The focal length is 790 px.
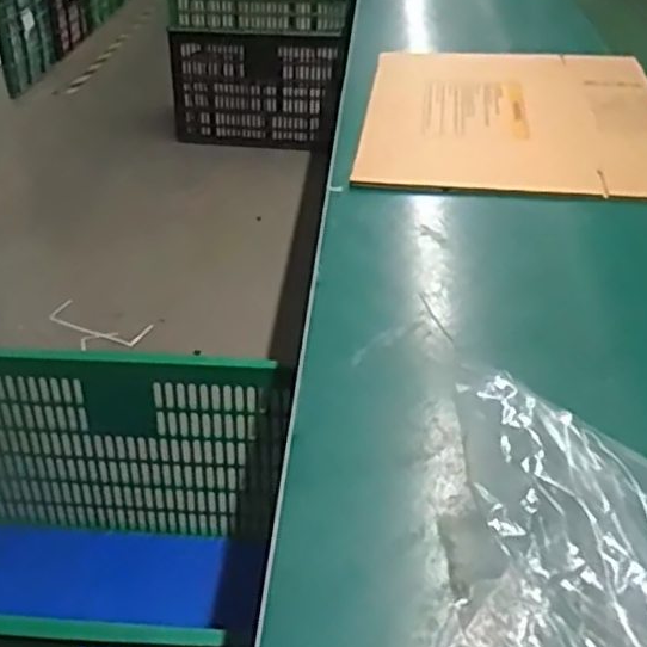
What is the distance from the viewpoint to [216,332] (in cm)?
190.9

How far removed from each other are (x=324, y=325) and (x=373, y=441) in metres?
0.15

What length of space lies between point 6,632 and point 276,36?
2.01 m

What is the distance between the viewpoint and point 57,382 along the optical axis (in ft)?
3.96

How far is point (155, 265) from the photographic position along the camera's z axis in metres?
2.07

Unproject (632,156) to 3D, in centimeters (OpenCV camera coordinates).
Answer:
(38.1, -21.0, 101.2)

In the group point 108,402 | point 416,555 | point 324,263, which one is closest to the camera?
point 416,555

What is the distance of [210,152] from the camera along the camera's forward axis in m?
2.63

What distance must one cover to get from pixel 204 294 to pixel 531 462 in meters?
1.55

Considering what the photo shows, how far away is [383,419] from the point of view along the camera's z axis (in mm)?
659

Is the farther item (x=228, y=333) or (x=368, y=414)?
(x=228, y=333)

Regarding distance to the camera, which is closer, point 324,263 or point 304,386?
point 304,386

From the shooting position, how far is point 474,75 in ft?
4.06

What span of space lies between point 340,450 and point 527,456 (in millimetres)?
160

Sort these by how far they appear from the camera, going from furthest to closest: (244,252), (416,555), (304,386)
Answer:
(244,252) → (304,386) → (416,555)

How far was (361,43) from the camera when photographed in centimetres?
172.2

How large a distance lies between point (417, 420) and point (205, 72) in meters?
2.10

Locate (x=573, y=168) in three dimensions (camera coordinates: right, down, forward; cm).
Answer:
(30.4, -19.3, 99.4)

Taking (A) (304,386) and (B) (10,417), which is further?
(B) (10,417)

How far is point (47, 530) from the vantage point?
1.40 metres

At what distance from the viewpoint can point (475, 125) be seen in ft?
3.61

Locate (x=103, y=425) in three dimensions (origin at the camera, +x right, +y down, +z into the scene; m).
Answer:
(-0.364, 0.166, 1.276)

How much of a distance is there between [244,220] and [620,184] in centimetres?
143.3
